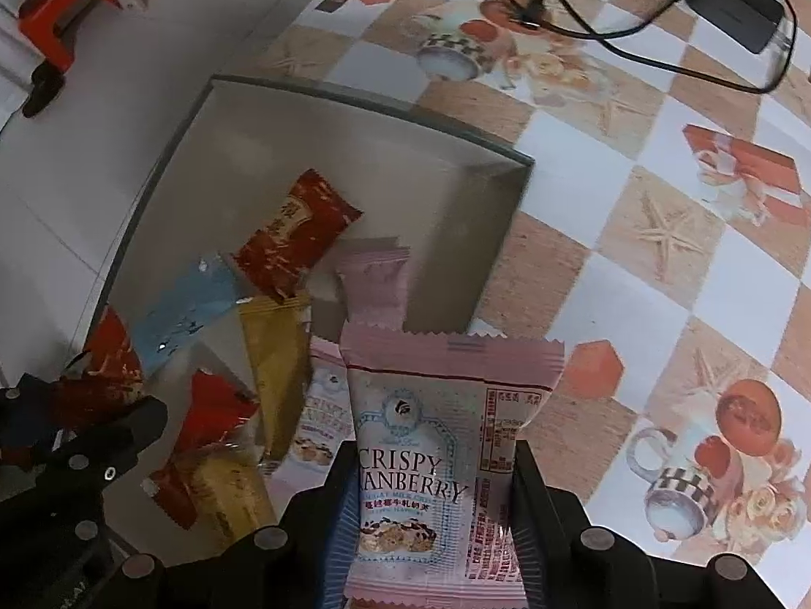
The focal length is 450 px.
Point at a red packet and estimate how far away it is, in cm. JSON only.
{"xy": [281, 251], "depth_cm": 21.4}
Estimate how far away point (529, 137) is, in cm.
23.7
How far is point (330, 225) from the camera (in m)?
0.222
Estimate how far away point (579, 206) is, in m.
0.231
